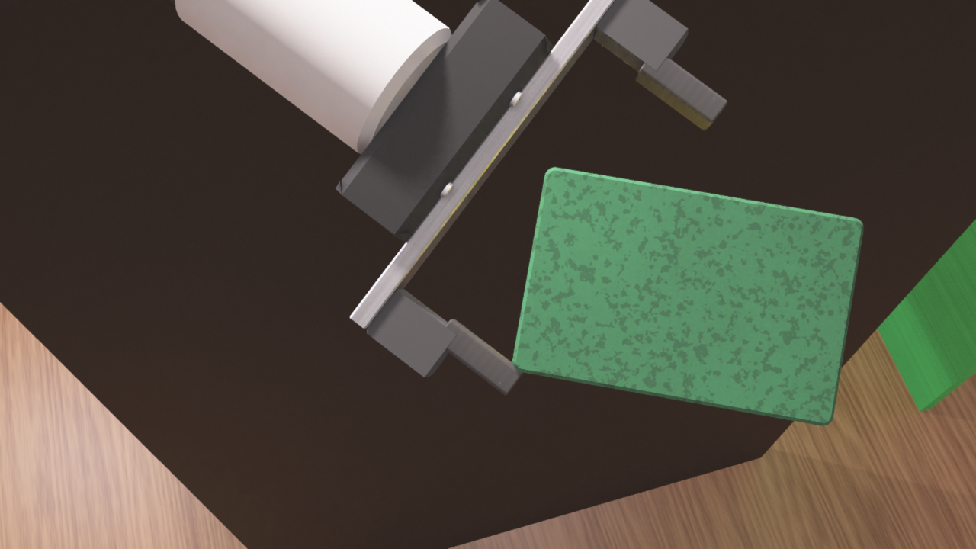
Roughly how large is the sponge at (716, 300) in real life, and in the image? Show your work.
True size ≈ 9.2 cm
Edge pixels: (528, 269), (848, 323)
Size in the image = √((848 - 528)² + (323 - 269)²) = 325 px
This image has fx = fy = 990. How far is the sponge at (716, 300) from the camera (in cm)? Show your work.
Distance = focal length · true size / size in the image = 990 · 9.2 / 325 = 28.0 cm
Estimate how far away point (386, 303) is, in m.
0.30
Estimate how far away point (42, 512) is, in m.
1.36
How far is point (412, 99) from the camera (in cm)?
29.3
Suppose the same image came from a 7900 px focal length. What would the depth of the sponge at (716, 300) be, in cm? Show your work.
Distance = focal length · true size / size in the image = 7900 · 9.2 / 325 = 223.6 cm
